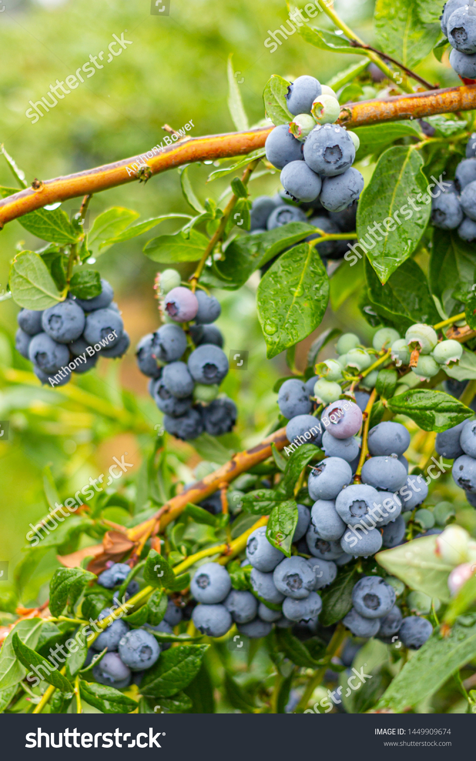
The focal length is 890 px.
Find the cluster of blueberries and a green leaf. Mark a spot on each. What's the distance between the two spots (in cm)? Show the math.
Cluster of blueberries: pixel (189, 375), depth ≈ 30.8 cm
Green leaf: pixel (393, 209), depth ≈ 26.5 cm
Difference in the image plane ≈ 8.0 cm
Depth difference = 30.8 - 26.5 = 4.3 cm
Distance = √(difference in the image plane² + depth difference²) = √(8.0² + 4.3²) = 9.1 cm
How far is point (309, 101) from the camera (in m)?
0.242
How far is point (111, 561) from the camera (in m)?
0.297
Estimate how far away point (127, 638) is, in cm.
26.5
